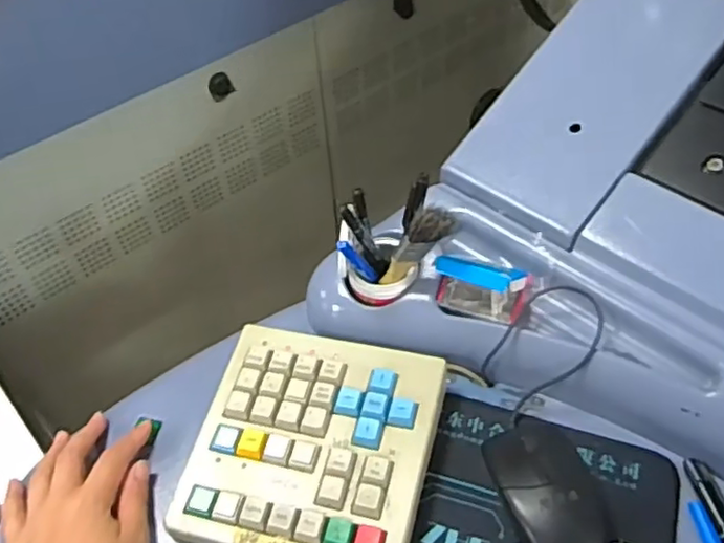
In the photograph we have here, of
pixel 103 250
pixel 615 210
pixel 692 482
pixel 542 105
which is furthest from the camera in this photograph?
pixel 103 250

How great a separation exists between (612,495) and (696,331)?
0.123 m

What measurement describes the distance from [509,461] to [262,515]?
165 millimetres

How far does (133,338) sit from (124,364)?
0.142 ft

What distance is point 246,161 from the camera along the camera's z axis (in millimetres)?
1025

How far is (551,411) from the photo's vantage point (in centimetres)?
49.2

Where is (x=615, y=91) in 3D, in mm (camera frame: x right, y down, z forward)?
(199, -141, 535)

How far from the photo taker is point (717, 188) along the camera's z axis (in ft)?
1.568

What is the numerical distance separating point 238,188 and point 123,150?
0.569 feet

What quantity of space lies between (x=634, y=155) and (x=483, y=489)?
0.270 m

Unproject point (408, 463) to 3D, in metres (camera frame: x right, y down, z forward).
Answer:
(0.030, 0.127, 0.442)

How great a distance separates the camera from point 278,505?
43.3 centimetres

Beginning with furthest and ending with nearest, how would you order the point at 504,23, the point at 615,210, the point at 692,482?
the point at 504,23
the point at 615,210
the point at 692,482

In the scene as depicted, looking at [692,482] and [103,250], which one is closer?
[692,482]

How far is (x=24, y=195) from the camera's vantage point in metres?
0.906

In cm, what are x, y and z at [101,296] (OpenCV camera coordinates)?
(-37.7, 3.7, 97.7)

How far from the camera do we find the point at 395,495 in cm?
43.0

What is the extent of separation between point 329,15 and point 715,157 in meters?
0.645

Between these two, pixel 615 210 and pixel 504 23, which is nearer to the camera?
pixel 615 210

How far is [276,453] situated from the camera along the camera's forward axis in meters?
0.456

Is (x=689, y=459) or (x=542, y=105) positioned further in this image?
(x=542, y=105)

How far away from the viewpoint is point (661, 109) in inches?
20.29

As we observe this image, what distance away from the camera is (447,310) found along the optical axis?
51.0cm
